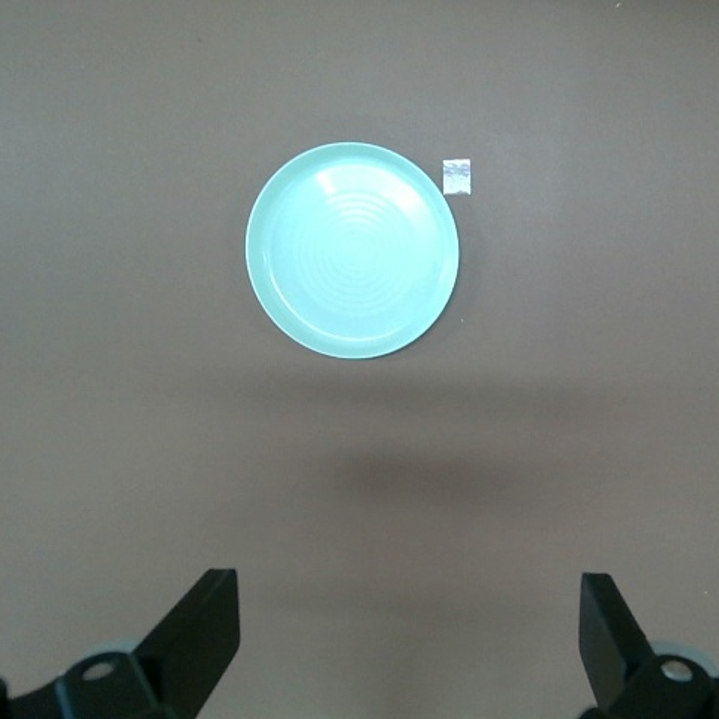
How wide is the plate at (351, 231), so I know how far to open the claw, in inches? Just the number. 7.3
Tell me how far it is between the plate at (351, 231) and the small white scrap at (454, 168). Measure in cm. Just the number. 10.6
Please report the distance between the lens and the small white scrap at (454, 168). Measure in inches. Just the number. 19.9
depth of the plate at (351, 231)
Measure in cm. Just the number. 51.0
